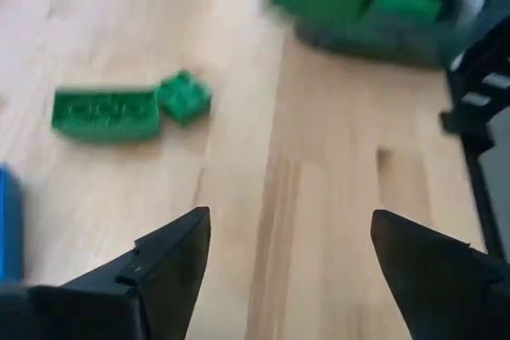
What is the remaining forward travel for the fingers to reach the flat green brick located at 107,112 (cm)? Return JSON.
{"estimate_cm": 10.6}
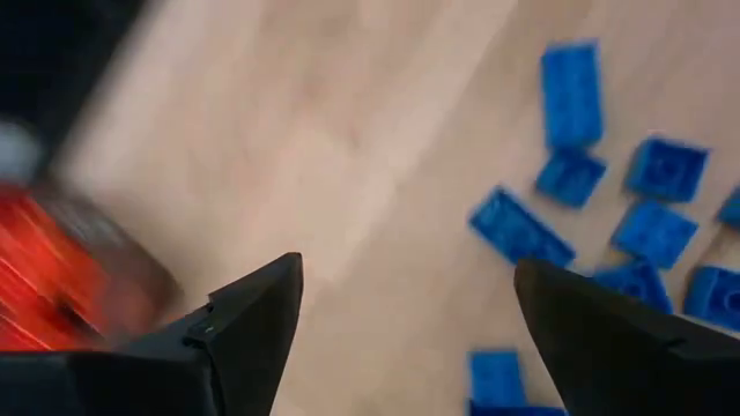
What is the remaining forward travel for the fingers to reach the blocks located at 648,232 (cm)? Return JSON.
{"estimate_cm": 11.5}
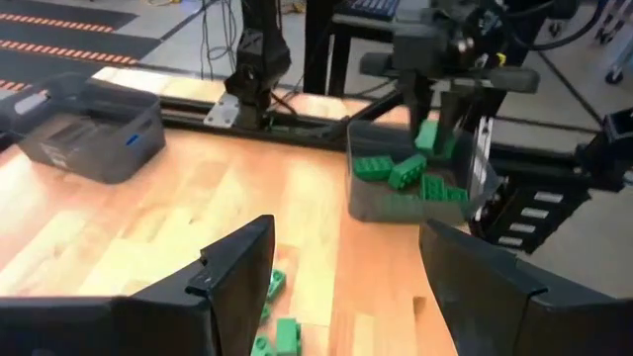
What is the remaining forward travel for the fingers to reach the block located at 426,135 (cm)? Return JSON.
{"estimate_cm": 28.4}
